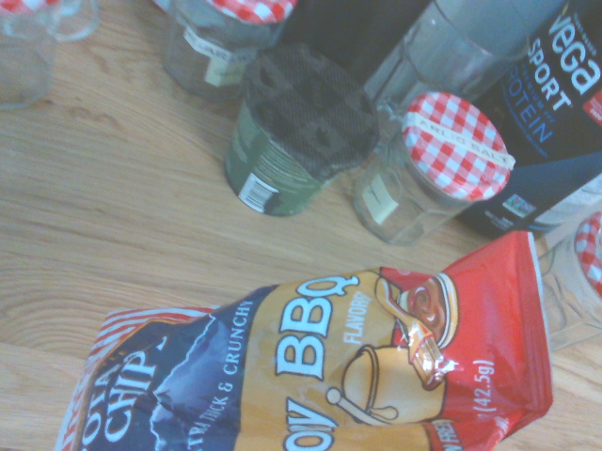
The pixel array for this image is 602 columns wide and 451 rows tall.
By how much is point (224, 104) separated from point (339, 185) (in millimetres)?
103

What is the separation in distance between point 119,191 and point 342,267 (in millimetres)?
155

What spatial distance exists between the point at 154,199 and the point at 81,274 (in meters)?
0.066

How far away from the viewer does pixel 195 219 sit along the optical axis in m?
0.363

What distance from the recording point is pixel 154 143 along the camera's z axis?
0.377 meters

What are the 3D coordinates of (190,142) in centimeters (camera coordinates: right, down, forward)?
(-7.6, -5.3, 38.9)

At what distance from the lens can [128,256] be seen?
33.4 cm

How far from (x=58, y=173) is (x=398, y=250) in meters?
0.235

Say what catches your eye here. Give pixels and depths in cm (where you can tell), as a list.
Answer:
- jars (428, 169): 34.1 cm
- chip bag (310, 375)

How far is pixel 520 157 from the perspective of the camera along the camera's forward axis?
395 millimetres

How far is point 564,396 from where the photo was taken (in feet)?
1.360

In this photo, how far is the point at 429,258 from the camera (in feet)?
1.408

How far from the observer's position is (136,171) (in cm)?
36.2

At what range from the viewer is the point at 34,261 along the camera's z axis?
31.1cm

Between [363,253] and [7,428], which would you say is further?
[363,253]

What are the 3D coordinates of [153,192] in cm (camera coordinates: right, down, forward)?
(-9.4, -1.8, 36.0)
